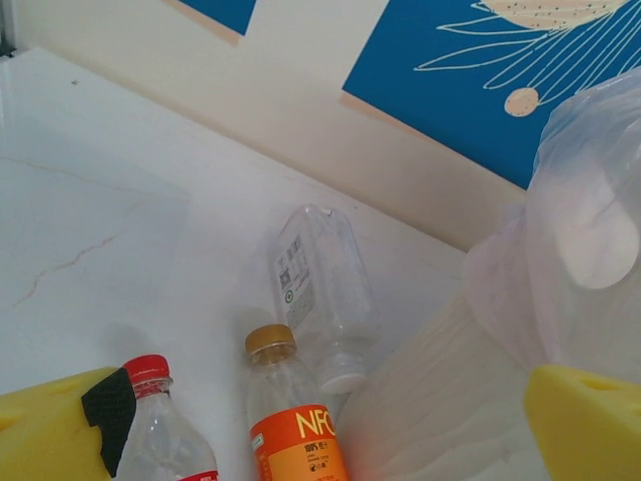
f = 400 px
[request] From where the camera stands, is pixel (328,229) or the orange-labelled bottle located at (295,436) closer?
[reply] the orange-labelled bottle located at (295,436)
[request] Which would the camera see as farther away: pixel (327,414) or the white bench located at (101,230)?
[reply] The white bench located at (101,230) is further away.
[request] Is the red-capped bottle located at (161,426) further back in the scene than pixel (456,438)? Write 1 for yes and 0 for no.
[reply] 1
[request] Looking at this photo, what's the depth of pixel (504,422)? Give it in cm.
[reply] I'd say 17.1 centimetres.
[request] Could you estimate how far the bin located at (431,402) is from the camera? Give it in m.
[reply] About 0.217 metres.
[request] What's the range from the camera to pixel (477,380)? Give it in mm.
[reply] Approximately 188 millimetres.
